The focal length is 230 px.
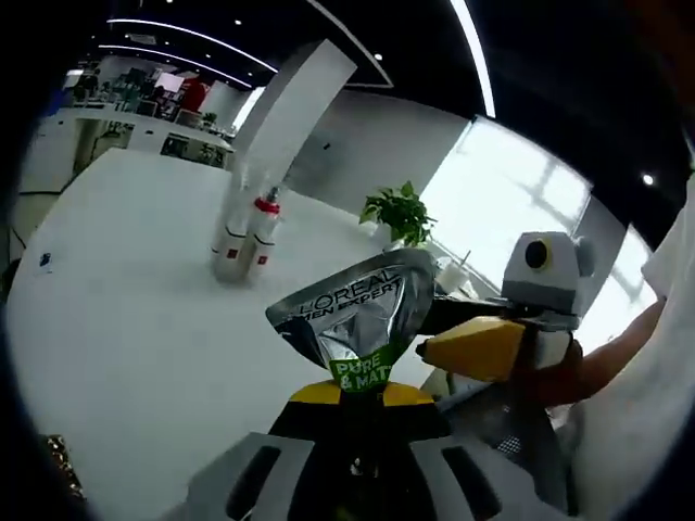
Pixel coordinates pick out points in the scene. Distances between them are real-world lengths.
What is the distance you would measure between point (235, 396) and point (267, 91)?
10.523 ft

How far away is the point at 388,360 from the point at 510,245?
98.78 inches

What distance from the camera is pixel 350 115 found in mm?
2889

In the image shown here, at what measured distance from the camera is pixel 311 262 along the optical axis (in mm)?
544

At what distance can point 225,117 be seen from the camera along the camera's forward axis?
157.65 inches

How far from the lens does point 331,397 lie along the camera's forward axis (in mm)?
88

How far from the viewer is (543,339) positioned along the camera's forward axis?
0.087 meters

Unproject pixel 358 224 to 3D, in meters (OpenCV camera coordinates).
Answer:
(0.007, -0.314, 1.425)

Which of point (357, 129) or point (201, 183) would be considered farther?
point (357, 129)

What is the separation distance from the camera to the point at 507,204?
6.573 ft

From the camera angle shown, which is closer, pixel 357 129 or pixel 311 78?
pixel 311 78

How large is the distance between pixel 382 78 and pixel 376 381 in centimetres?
364.1

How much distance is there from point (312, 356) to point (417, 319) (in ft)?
0.168

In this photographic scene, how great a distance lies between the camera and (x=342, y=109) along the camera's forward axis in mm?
2954

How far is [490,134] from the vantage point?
2.022m

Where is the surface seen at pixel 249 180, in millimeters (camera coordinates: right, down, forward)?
(-154, -132, 280)

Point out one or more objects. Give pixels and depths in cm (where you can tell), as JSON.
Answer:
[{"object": "white table", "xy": [119, 326]}, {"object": "tiny card", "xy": [43, 261]}, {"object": "small dark packet", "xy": [57, 452]}, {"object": "silver tube", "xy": [358, 309], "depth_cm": 10.1}, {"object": "potted plant", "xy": [397, 211], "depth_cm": 113.6}]

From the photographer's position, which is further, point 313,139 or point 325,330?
point 313,139
